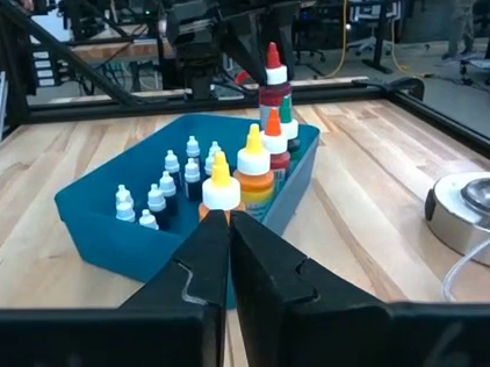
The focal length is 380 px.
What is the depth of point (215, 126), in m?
0.482
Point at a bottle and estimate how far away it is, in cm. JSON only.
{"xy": [221, 186], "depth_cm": 25.8}
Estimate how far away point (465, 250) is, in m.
0.323
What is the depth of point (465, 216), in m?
0.322
